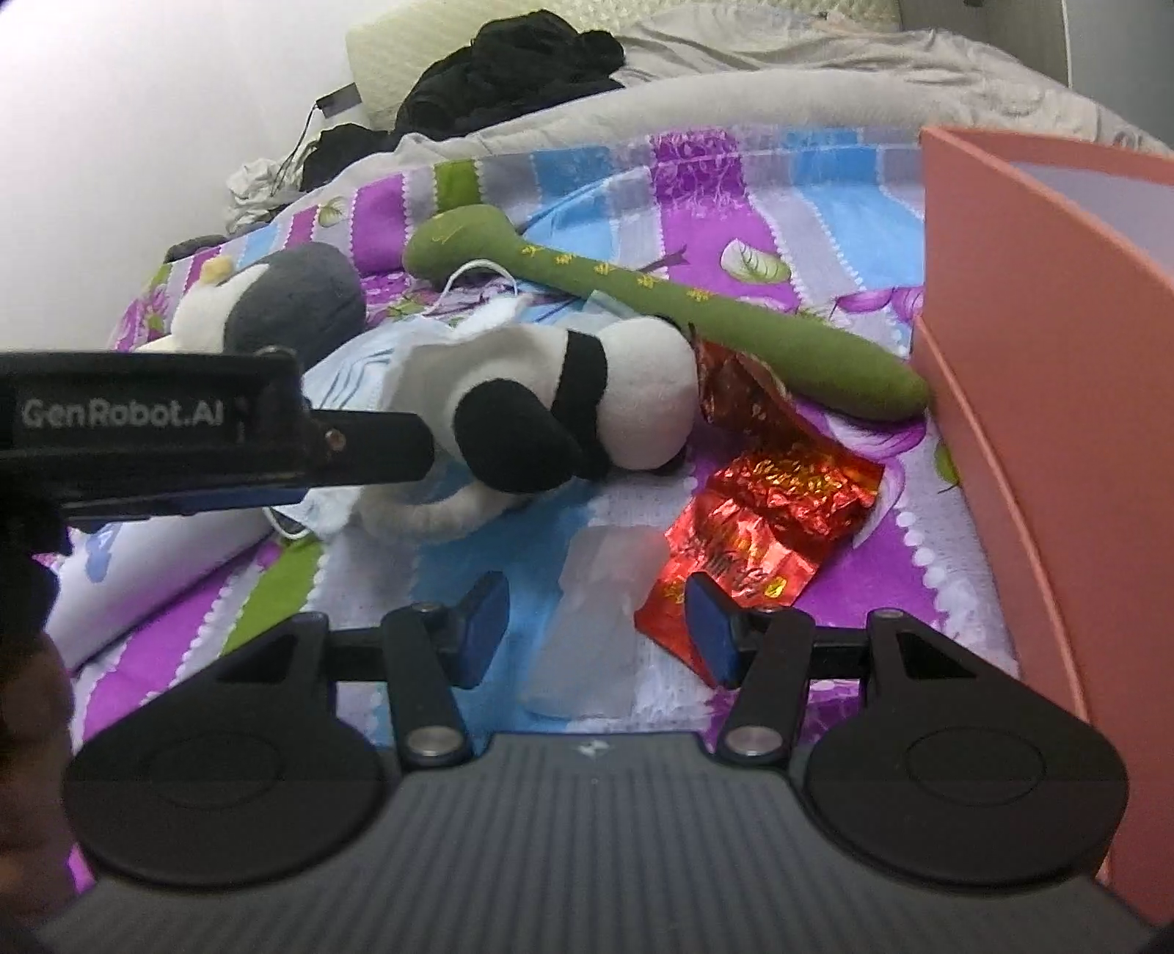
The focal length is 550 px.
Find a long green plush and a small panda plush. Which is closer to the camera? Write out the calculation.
Long green plush: at (837, 369), depth ≈ 20.8 cm
Small panda plush: at (532, 405), depth ≈ 16.8 cm
Compare the depths: 16.8 < 20.8
Closer: small panda plush
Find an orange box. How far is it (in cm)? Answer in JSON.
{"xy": [1045, 329], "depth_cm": 9.9}
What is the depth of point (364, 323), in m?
0.36
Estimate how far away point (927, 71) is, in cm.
50.5
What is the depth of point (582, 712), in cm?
14.5
